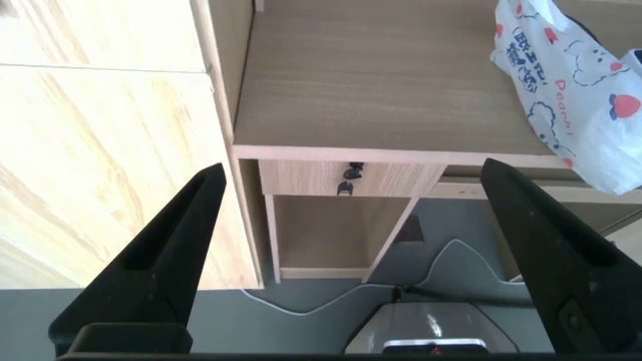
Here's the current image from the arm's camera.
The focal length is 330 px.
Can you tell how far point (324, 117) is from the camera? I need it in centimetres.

I'd estimate 47 centimetres.

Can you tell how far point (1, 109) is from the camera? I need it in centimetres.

I'd estimate 36 centimetres.

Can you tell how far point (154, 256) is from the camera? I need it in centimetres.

I'd estimate 9 centimetres.

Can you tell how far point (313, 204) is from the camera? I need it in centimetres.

I'd estimate 107 centimetres.

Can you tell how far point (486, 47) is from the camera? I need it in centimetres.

I'd estimate 62 centimetres.

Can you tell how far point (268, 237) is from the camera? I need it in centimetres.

I'd estimate 90 centimetres.

